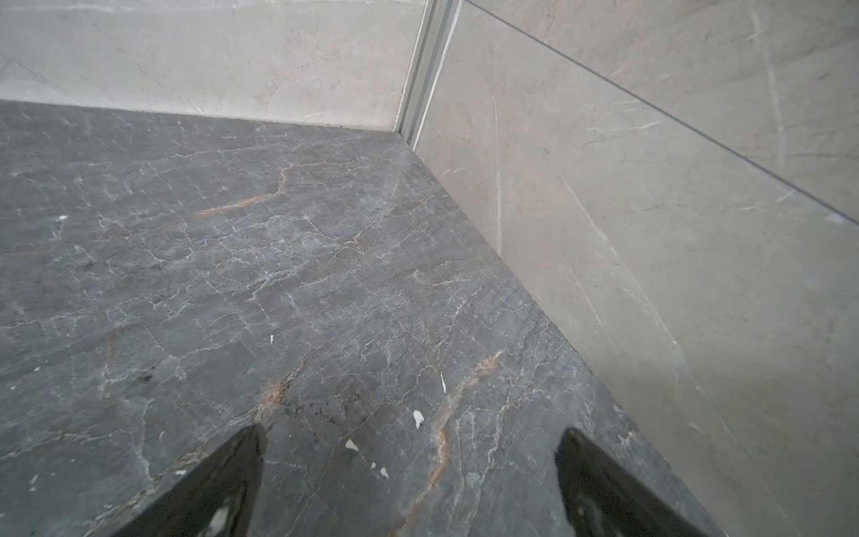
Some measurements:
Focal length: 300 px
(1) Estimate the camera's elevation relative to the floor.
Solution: 203 mm
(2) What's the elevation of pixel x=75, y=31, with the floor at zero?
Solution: 49 mm
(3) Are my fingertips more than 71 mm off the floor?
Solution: Yes
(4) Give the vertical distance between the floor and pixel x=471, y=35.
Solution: 153 mm
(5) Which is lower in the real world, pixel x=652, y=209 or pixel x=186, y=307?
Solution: Pixel x=186, y=307
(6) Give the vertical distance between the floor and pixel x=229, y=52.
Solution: 56 mm
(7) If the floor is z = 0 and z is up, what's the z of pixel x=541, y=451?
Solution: 0 mm
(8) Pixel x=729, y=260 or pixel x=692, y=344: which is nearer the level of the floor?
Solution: Pixel x=692, y=344
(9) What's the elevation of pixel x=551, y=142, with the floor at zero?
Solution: 112 mm
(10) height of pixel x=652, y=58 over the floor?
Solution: 208 mm
